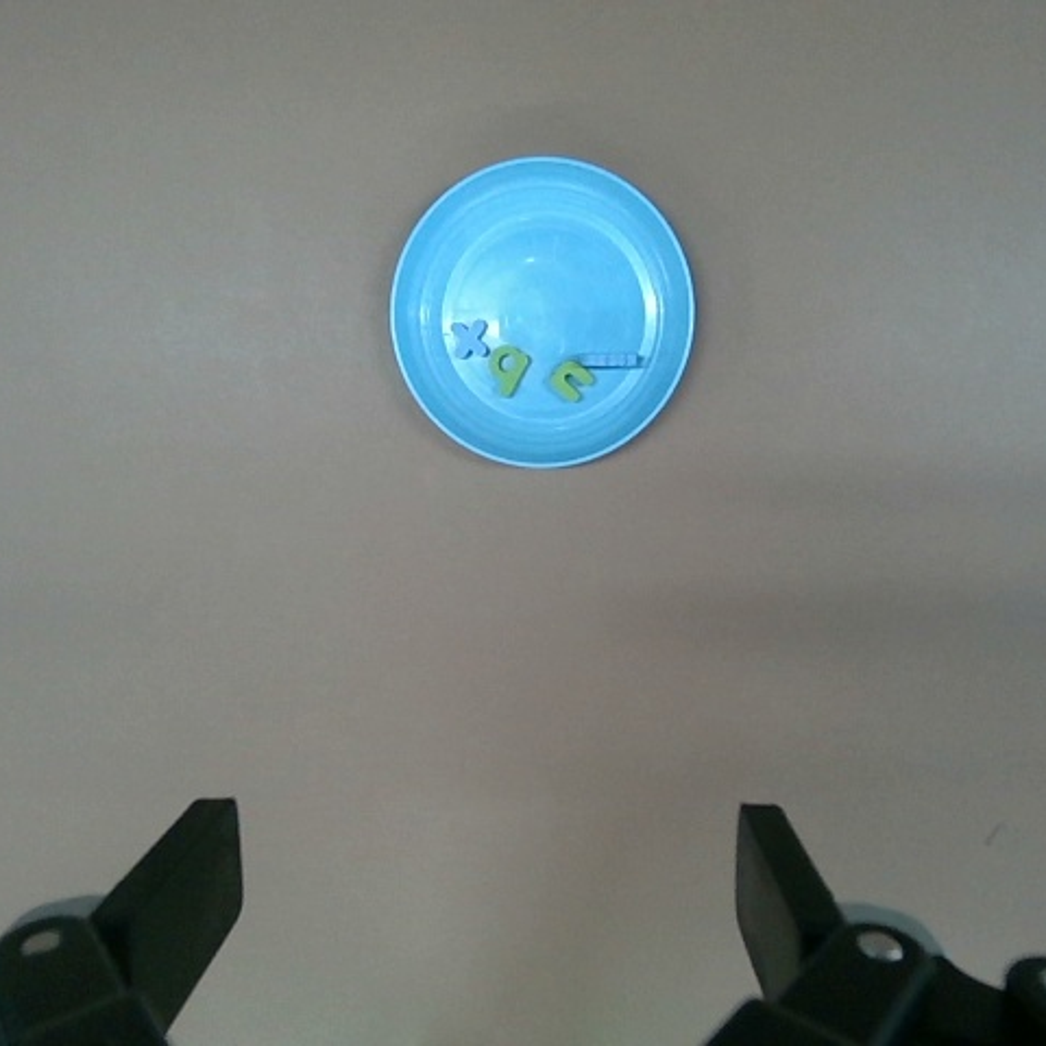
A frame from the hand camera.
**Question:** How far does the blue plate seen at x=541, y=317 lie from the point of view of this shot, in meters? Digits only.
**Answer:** 0.57

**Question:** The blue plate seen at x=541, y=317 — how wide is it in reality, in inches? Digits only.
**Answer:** 8

